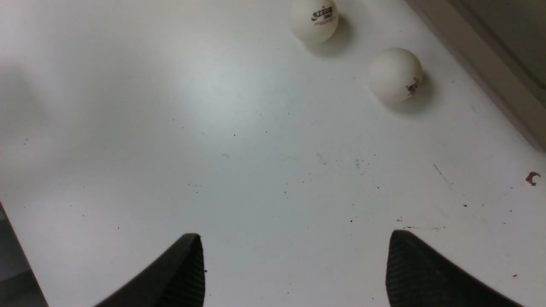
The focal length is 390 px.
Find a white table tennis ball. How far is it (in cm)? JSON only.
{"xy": [313, 13], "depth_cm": 29.7}
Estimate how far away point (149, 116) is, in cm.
35.5
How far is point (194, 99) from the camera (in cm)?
34.9
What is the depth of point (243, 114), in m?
0.339
